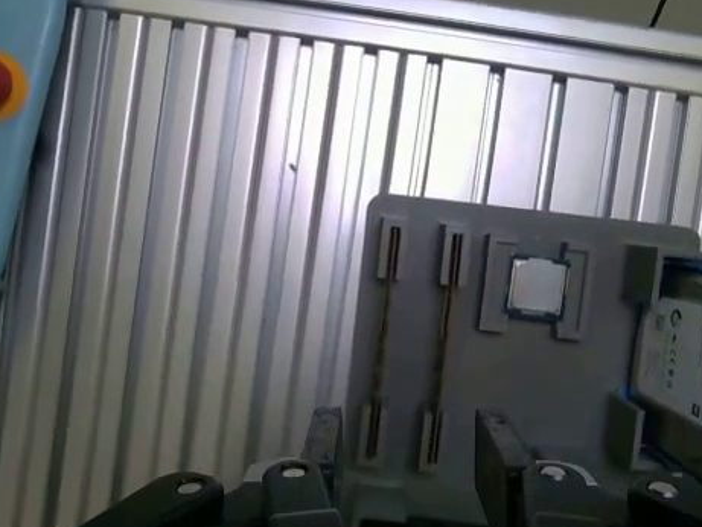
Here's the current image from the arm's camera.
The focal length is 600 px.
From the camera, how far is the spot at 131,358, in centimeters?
Estimated at 37.7 cm.

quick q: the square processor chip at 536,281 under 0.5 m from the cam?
Yes.

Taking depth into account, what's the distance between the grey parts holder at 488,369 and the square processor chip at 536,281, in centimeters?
Best guess: 6.2 cm.

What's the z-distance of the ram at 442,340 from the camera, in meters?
Approximately 0.363 m.

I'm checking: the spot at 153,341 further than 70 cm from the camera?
No.

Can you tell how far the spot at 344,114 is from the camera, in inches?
Depth: 14.4 in.

